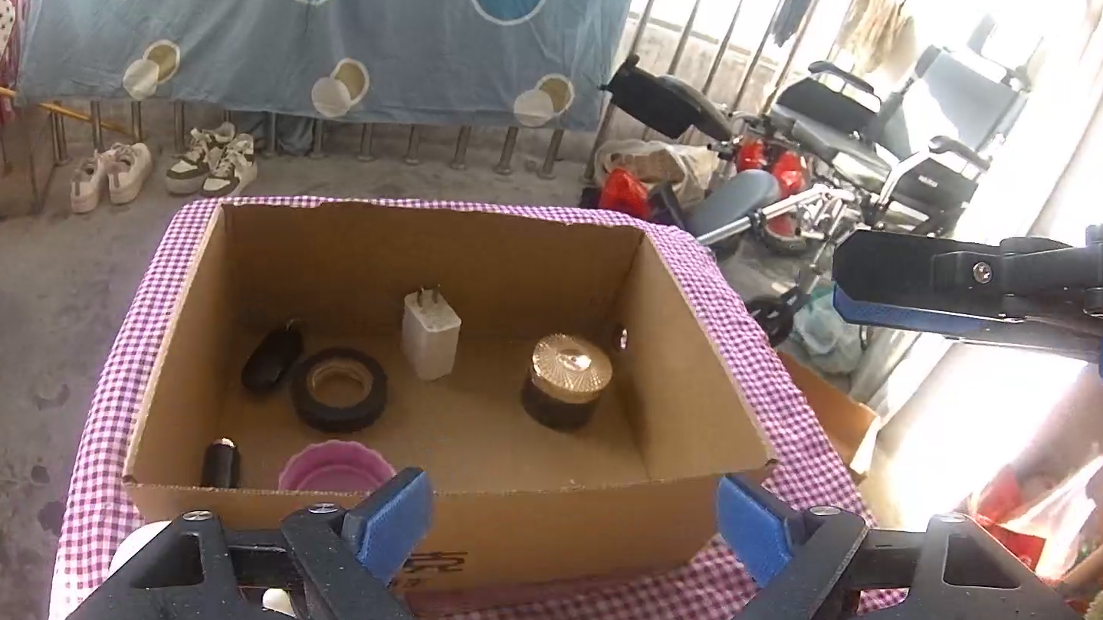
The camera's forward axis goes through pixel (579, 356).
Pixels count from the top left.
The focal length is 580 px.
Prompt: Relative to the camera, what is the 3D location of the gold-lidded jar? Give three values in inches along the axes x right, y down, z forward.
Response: [-0.1, 0.6, 14.7]

